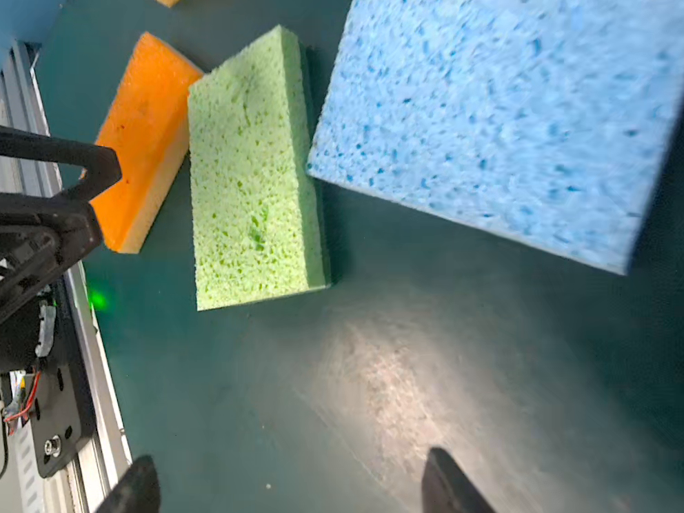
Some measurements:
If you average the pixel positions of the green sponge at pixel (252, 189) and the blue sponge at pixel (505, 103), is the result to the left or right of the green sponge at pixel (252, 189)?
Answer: right
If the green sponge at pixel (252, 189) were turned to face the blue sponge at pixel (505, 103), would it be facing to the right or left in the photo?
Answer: right
